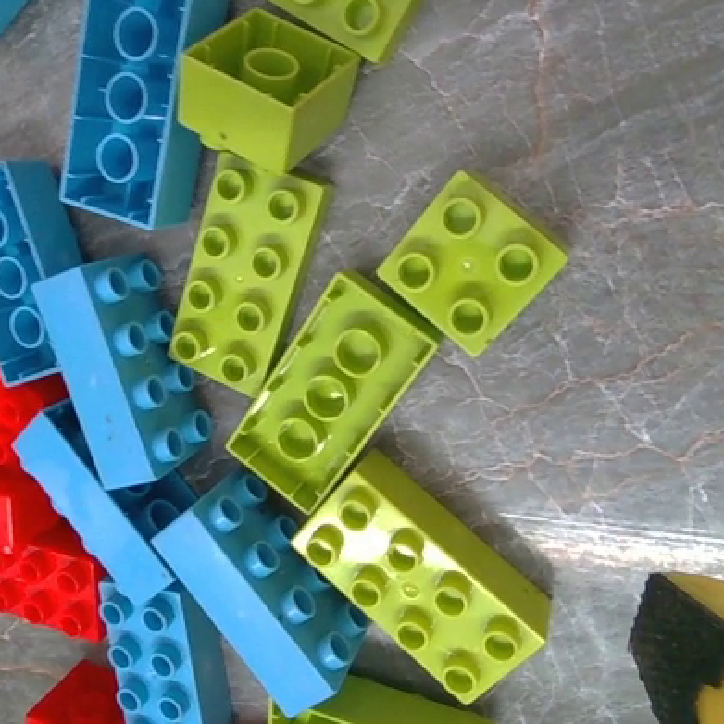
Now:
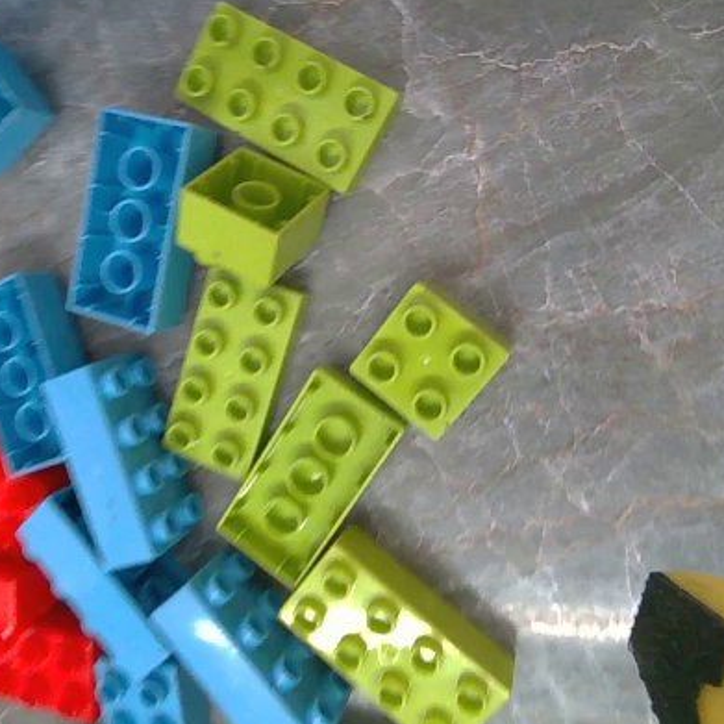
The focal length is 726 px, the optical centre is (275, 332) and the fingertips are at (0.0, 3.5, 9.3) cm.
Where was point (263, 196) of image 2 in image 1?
[278, 65]
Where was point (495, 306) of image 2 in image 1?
[553, 201]
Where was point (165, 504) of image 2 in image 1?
[169, 421]
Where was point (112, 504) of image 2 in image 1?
[108, 422]
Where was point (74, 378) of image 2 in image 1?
[66, 281]
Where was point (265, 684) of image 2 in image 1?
[275, 616]
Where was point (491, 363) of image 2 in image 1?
[545, 269]
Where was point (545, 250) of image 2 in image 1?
[619, 133]
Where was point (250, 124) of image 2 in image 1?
out of view
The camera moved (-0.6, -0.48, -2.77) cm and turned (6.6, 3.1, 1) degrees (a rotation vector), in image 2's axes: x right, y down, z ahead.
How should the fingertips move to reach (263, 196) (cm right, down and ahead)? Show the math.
Match in image 1: (278, 65)
Lens distortion: small
Without the rotation = (278, 65) rotated by (-6.6, -3.1, -1) degrees = (235, 157)
Shift in y = 157 - 196 = -39 px
Pixels from centre = 157 - 332 = -175 px
Depth = (focal length * move down - pixels from centre * move ahead) / shift = (726 * (-0.48) - (-175) * (-2.77)) / (-39) = (-348.48 - 484.75) / (-39) = -833.23 / (-39) = 21.4 cm
Right of the camera = (x - centre x) * depth / focal length = (263 - 275) * 21.4 / 726 = -0.4 cm
Down from the camera = (y - centre y) * depth / focal length = (196 - 332) * 21.4 / 726 = -4.0 cm
Offset = (right, down, depth) - fingertips = (-0.4, -4.0, 21.4) - (0.0, 3.5, 9.3) = (-0.4, -7.5, 12.1) cm
Would closing now pinch that exact spot? no
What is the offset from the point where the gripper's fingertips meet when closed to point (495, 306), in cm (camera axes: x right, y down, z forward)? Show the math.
Match in image 1: (553, 201)
Lens distortion: small
Without the rotation = (553, 201) rotated by (-6.6, -3.1, -1) degrees = (504, 283)
Shift in y = 283 - 306 = -23 px
Pixels from centre = 283 - 332 = -49 px
Depth = (focal length * move down - pixels from centre * move ahead) / shift = (726 * (-0.48) - (-49) * (-2.77)) / (-23) = (-348.48 - 135.73) / (-23) = -484.21 / (-23) = 21.1 cm
Right of the camera = (x - centre x) * depth / focal length = (495 - 275) * 21.1 / 726 = 6.4 cm
Down from the camera = (y - centre y) * depth / focal length = (306 - 332) * 21.1 / 726 = -0.8 cm
Offset = (right, down, depth) - fingertips = (6.4, -0.8, 21.1) - (0.0, 3.5, 9.3) = (6.4, -4.3, 11.8) cm
Would closing now pinch that exact spot? no
